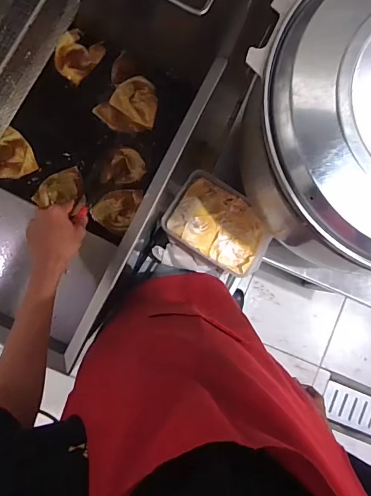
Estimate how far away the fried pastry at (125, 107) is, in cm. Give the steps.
Endpoints: (92, 109), (157, 109)
Actual size: about 13.5 cm
Size in the image = 157 - 92 = 65 px
Focal length: about 380 px
Distance from the camera = focal length * actual size / size in the image = 380 * 13.5 / 65 = 78.9 cm
